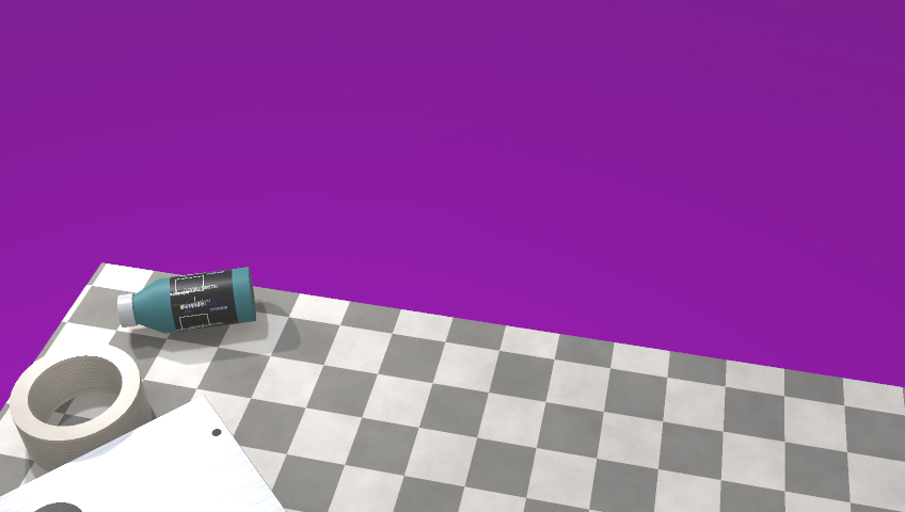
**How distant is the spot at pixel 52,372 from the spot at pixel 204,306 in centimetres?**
13.9 cm

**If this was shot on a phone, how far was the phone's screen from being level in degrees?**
47 degrees

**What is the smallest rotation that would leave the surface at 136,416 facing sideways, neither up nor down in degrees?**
0 degrees

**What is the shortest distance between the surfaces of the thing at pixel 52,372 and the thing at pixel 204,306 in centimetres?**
4.5 cm

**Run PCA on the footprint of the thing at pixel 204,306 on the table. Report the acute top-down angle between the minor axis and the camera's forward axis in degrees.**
11 degrees

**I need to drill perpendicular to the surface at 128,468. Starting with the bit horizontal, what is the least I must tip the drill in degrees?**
90 degrees

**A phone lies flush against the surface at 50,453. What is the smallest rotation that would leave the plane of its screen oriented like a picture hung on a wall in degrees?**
0 degrees

